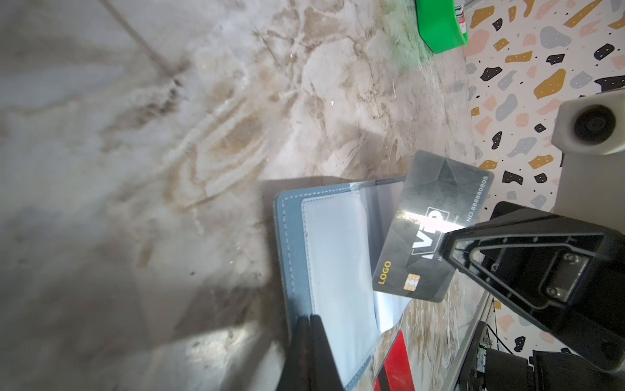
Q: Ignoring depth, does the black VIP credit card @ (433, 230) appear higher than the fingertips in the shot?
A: Yes.
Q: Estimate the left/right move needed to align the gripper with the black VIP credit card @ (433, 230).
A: Right: 7.7 cm.
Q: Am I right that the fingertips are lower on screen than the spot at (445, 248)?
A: Yes.
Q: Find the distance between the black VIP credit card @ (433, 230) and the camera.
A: ~13.7 cm.
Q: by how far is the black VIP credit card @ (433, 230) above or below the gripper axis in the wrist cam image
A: Up: 1.2 cm.
